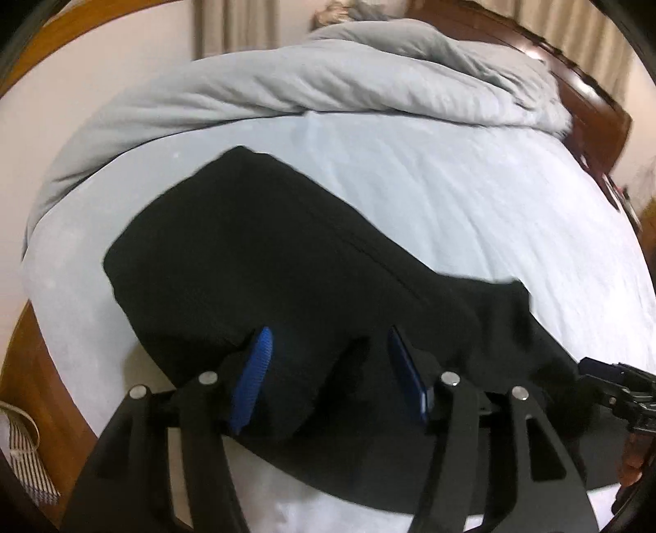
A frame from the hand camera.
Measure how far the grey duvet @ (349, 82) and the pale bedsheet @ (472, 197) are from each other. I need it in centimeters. approx. 29.2 centimeters
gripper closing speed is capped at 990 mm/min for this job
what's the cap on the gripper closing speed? it's capped at 990 mm/min.
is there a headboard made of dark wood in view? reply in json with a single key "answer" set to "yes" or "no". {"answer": "yes"}
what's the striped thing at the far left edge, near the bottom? it looks like a striped bag or basket with a light-coloured rim or handle.
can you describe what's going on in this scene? a black piece of cloth is spread out over a bed with a pale sheet, and a grey cover is bunched up towards the headboard. black gripper jaws reach in from the bottom of the picture, with a bit of a hand showing at the right edge. curtains hang in the background.
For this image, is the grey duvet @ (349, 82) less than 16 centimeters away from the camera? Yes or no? no
